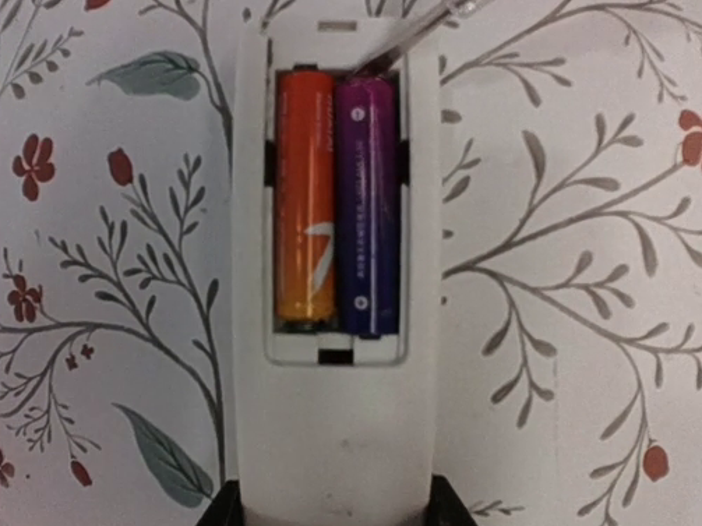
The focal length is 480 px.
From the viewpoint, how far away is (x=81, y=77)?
0.103m

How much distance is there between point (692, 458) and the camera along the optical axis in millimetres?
91

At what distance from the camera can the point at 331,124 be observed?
0.253 feet

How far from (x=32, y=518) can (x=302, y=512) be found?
0.102m

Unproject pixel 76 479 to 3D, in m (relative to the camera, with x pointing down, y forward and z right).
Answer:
(0.060, 0.108, -0.076)

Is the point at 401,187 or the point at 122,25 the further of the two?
the point at 122,25

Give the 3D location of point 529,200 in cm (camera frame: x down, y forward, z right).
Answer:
(-1.3, 9.4, 3.7)

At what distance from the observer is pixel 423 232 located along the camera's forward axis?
77 millimetres

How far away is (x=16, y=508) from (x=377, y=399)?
12.8cm

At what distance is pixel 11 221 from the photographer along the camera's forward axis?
106 mm

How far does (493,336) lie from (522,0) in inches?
2.95

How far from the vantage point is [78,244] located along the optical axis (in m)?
0.104

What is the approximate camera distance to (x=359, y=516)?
7.8 cm

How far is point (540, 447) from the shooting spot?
0.313 ft

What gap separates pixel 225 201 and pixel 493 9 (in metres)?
0.073

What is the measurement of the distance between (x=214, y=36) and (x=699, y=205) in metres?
0.119

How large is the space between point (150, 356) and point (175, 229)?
0.100 ft

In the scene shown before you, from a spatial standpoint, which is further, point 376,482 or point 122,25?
point 122,25

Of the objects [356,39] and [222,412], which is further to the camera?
[222,412]

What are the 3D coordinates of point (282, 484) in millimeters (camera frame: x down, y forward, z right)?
(39, 77, -12)

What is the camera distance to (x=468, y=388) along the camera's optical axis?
0.316 feet
